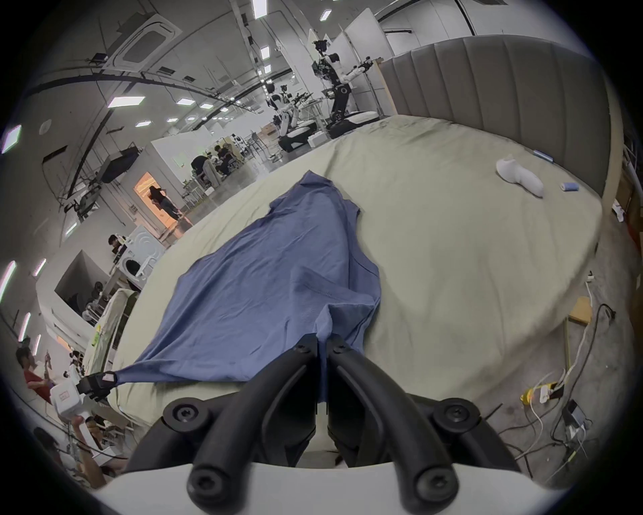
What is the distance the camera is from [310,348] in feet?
0.296

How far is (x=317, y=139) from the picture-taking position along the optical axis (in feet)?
9.552

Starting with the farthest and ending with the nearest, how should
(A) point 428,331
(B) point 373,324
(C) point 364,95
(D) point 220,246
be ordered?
(C) point 364,95 → (D) point 220,246 → (B) point 373,324 → (A) point 428,331

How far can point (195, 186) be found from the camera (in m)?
5.345

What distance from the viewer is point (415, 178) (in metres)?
0.380

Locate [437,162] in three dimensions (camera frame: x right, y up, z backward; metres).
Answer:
(0.295, 0.240, -0.386)

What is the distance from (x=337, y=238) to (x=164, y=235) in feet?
25.385

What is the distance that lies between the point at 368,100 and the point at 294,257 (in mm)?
3864

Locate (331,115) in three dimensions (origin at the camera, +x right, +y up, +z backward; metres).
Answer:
(0.139, 1.901, -2.098)

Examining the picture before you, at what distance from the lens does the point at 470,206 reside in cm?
26.2

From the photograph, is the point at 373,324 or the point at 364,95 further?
the point at 364,95

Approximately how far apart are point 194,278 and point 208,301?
179 millimetres

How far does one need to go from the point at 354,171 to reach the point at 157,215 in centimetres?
840.3

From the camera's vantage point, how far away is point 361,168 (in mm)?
527

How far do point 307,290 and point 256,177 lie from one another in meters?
3.771

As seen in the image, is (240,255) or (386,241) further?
(240,255)

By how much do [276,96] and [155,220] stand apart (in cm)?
652.9

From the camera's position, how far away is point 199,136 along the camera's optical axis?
5200 mm

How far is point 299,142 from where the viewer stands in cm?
344.0

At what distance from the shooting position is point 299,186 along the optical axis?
1.729ft

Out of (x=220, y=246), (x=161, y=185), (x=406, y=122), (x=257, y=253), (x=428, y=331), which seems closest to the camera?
(x=428, y=331)

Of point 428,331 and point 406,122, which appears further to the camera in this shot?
point 406,122

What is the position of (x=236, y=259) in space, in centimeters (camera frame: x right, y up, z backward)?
(-21.3, -0.3, -45.1)
